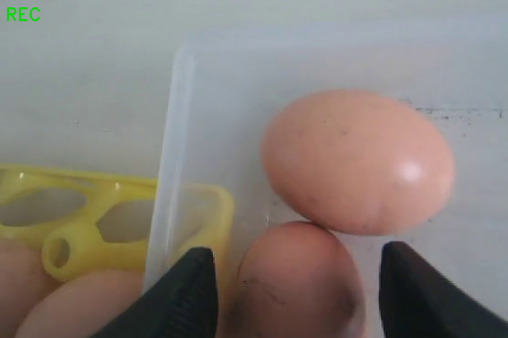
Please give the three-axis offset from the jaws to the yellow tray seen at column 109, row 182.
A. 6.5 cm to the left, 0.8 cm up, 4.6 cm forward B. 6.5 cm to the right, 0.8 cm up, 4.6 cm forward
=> A
